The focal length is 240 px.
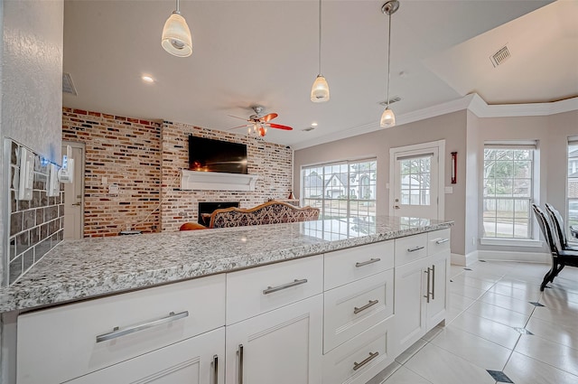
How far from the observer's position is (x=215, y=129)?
210 inches

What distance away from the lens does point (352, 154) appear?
5.44 metres

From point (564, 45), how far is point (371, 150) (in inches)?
111

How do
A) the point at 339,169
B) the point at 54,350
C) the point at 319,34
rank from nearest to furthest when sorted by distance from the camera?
1. the point at 54,350
2. the point at 319,34
3. the point at 339,169

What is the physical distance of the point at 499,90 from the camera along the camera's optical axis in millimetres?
3668

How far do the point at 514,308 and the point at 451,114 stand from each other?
2865 mm

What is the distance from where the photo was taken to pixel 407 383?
4.54ft

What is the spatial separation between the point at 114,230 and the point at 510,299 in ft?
19.3

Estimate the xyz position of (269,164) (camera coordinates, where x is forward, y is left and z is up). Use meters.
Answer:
(6.47, 0.53, 0.74)

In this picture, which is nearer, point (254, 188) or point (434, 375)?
point (434, 375)

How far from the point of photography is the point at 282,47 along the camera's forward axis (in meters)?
2.39

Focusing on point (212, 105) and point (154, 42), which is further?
point (212, 105)

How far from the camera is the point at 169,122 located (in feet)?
15.6

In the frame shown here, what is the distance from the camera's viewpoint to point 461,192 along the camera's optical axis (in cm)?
371

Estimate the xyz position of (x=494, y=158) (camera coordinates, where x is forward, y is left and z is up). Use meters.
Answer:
(4.18, -3.61, 0.59)

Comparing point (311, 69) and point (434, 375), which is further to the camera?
point (311, 69)

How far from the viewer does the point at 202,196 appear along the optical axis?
17.0 feet

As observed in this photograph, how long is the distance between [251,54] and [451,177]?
3.50 m

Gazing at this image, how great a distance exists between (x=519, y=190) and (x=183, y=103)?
5836 millimetres

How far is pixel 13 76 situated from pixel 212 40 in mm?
2064

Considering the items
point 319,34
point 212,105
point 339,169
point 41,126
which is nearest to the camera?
point 41,126

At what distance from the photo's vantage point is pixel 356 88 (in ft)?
10.9

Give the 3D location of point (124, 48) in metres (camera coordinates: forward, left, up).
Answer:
(2.40, 1.66, 1.45)
